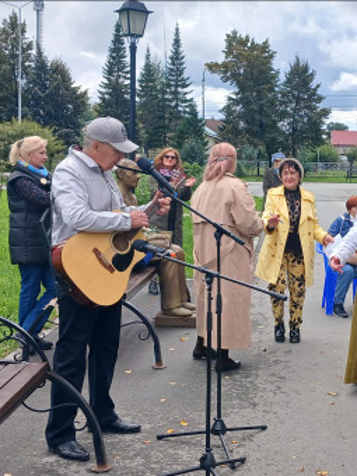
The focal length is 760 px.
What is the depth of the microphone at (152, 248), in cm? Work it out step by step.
Opposite edges: (132, 243), (174, 254)
Physical size parallel to the image plane ≈ 24.2 cm
Apparent size = √((174 − 132)² + (254 − 243)²) = 43 px
Depth = focal length × physical size / apparent size = 760 × 24.2 / 43 = 427.7 cm
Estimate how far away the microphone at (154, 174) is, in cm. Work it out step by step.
Opposite edges: (138, 156), (171, 194)
Physical size parallel to the image plane ≈ 27.2 cm
Apparent size = √((171 − 138)² + (194 − 156)²) = 50 px
Depth = focal length × physical size / apparent size = 760 × 27.2 / 50 = 413.4 cm
